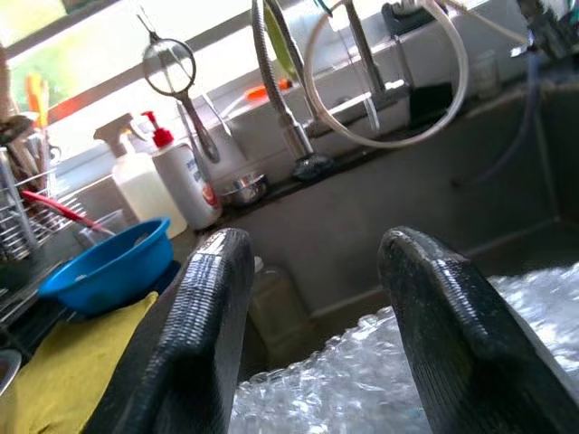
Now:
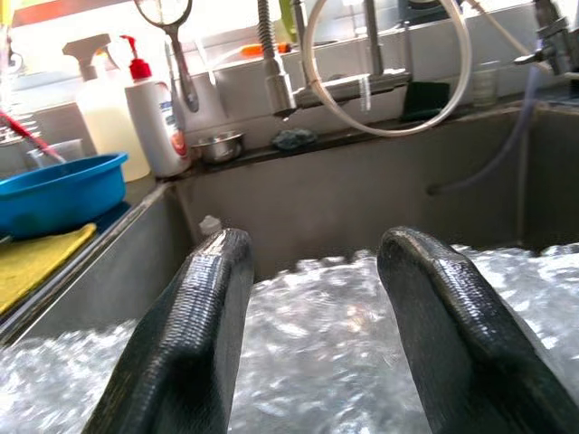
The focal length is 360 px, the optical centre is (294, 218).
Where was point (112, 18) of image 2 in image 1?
[129, 97]
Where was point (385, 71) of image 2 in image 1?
[386, 86]
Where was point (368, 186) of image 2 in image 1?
[393, 196]
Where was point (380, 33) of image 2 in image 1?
[373, 52]
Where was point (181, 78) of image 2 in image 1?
[198, 134]
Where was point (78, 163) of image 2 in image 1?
[127, 234]
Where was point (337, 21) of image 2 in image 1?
[329, 47]
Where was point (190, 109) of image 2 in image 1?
[212, 161]
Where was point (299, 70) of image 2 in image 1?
[305, 104]
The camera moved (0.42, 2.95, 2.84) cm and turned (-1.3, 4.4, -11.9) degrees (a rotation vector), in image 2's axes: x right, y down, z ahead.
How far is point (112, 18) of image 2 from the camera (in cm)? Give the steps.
Match in image 1: (129, 97)
Lens distortion: small
Corrected for the turn = (129, 97) rotated by (1.3, -4.4, 11.9) degrees = (124, 47)
Shift in y = 47 − 18 = 29 px
Pixels from centre = 47 − 218 = -171 px
Depth = (focal length × move down − pixels from centre × move ahead) / shift = (360 × 2.95 − (-171) × 2.84) / 29 = (1062 − (-485.64)) / 29 = 1547.64 / 29 = 53.4 cm
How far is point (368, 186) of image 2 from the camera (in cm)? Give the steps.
Match in image 1: (393, 196)
Lens distortion: small
Corrected for the turn = (393, 196) rotated by (1.3, -4.4, 11.9) degrees = (367, 206)
Shift in y = 206 − 186 = 20 px
Pixels from centre = 206 − 218 = -12 px
Depth = (focal length × move down − pixels from centre × move ahead) / shift = (360 × 2.95 − (-12) × 2.84) / 20 = (1062 − (-34.08)) / 20 = 1096.08 / 20 = 54.8 cm
